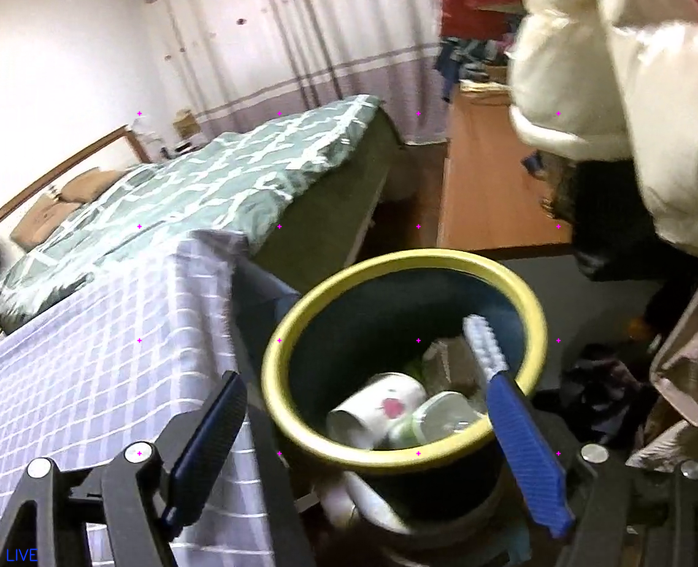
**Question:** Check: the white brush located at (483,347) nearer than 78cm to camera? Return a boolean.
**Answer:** True

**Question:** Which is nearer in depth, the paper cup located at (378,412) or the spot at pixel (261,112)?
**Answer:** The paper cup located at (378,412).

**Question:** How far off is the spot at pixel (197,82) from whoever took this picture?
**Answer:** Approx. 289cm.

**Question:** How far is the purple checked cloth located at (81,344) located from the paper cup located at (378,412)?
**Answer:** Approx. 34cm.

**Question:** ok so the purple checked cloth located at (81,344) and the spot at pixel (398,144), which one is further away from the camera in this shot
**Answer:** The spot at pixel (398,144).

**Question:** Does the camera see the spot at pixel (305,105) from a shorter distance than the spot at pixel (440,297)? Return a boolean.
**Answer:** False

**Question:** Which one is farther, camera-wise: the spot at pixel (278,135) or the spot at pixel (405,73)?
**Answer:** The spot at pixel (405,73).

